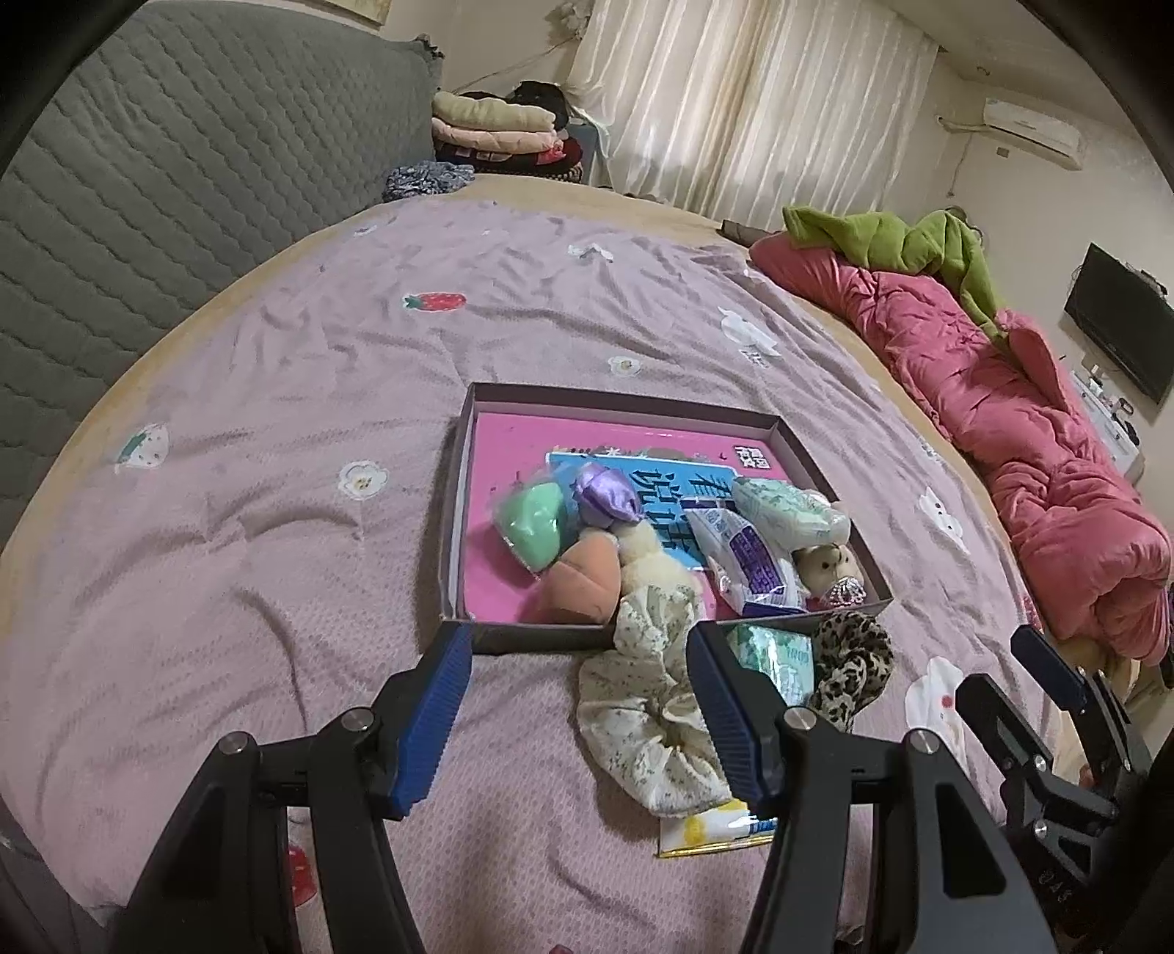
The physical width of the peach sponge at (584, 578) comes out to 3.8cm.
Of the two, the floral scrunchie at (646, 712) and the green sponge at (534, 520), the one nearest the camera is the floral scrunchie.
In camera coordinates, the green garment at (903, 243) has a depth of 74.6cm.
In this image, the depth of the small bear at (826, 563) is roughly 27.7cm.
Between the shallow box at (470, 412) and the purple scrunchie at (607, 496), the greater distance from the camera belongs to the shallow box.
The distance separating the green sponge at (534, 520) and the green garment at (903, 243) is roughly 116.8cm.
